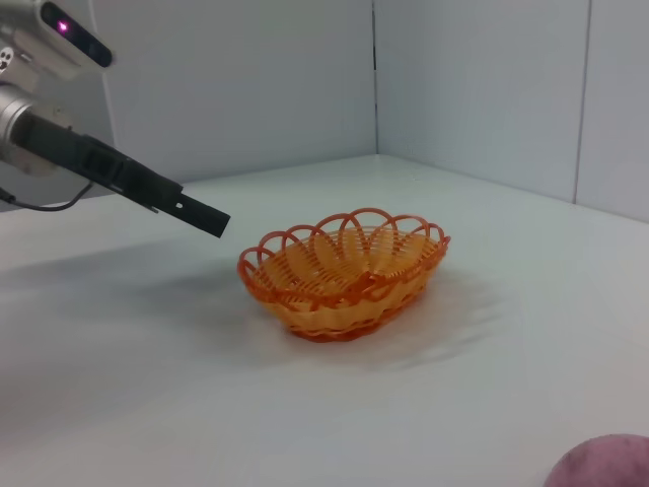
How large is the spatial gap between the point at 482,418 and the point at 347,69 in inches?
29.26

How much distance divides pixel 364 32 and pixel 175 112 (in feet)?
1.05

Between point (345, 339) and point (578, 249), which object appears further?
point (578, 249)

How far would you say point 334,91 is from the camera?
3.159 feet

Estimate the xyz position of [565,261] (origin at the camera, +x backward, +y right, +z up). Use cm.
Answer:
(-51.8, 19.6, -1.4)

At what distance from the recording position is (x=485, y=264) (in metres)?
0.52

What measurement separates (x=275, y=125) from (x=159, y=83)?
0.18 m

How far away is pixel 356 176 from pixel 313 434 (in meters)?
0.58

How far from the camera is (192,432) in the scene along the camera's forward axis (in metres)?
0.32

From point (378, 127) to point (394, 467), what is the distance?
30.84 inches

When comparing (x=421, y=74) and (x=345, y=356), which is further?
(x=421, y=74)

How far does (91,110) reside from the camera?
102.2 centimetres

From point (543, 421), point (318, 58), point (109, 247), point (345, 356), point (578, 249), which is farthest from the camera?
point (318, 58)

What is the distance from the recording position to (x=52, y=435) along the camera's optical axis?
0.33 meters

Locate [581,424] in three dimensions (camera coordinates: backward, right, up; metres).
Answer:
(-0.309, 0.124, -0.089)

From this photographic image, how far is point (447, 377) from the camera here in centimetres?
35.6

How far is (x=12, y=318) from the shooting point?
0.47 m

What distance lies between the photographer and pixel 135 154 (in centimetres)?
85.4

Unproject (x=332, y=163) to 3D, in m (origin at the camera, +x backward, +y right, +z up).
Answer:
(-0.958, 0.001, 0.127)

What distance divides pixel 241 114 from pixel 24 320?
0.52m

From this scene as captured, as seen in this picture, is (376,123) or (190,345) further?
(376,123)

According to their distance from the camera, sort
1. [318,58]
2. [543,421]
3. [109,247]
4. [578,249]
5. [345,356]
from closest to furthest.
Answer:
[543,421], [345,356], [578,249], [109,247], [318,58]

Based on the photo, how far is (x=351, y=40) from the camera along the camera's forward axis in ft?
3.13
